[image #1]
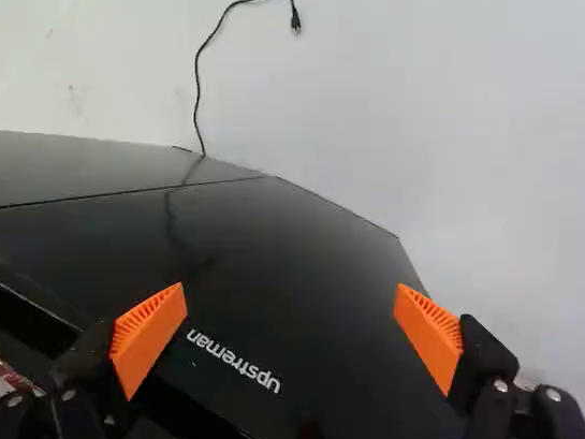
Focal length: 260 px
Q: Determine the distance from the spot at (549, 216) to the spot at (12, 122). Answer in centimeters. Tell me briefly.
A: Somewhere around 218.5 cm.
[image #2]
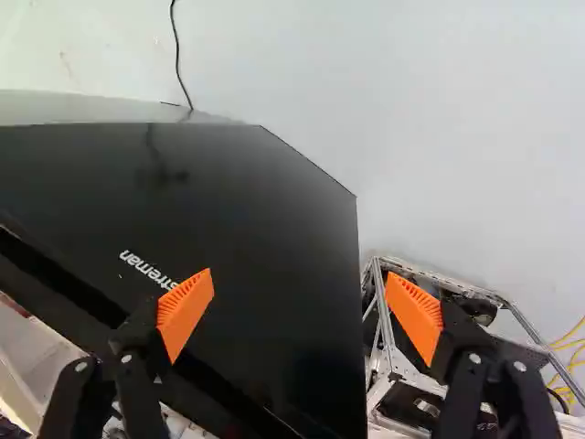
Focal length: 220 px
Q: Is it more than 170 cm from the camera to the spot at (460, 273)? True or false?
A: False.
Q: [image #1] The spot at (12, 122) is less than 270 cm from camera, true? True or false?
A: True.
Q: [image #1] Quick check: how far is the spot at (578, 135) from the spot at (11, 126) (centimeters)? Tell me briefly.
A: I'd say 220.7 cm.
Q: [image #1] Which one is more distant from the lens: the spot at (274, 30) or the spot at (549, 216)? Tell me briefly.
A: It's the spot at (274, 30).
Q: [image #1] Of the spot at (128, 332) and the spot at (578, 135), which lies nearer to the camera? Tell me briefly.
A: the spot at (128, 332)
